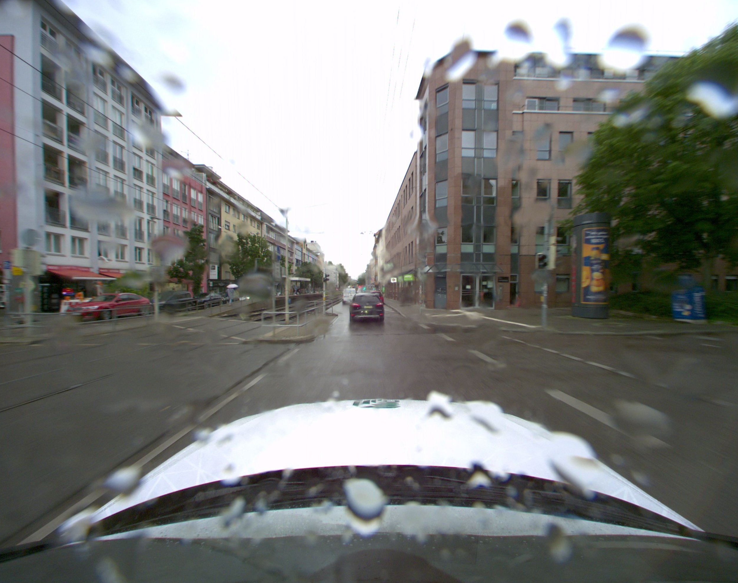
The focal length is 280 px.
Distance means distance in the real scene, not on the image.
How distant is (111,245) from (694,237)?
38350 millimetres

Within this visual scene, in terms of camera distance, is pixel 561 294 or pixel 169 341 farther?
pixel 561 294

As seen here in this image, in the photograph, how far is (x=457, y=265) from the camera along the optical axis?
19768 mm

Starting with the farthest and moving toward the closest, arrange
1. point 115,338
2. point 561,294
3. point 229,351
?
point 561,294 → point 115,338 → point 229,351

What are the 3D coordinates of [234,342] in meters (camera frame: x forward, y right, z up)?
(8.79, -4.13, -1.55)

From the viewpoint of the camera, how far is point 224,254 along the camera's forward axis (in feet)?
151

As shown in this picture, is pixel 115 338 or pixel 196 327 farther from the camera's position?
pixel 196 327

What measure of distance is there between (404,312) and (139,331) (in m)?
13.6

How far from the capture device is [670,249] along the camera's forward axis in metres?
12.8

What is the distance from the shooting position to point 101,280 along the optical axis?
21808 mm

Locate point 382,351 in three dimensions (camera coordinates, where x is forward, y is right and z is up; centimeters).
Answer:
(741, 36, -153)

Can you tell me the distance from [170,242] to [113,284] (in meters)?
11.4

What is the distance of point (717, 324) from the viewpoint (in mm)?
9649

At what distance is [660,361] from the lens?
5510 millimetres

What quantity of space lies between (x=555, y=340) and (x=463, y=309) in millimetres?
10980

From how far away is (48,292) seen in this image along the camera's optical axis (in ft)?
71.4

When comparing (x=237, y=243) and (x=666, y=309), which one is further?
(x=237, y=243)

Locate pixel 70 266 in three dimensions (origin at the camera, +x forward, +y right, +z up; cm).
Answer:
(2139, -2206, 184)

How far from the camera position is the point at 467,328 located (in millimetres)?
11336

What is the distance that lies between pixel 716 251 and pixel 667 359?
12294 millimetres

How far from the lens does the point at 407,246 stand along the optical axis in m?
30.1

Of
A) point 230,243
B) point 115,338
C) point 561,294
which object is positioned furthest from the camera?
point 230,243

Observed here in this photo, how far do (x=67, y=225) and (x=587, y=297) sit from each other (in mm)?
33616
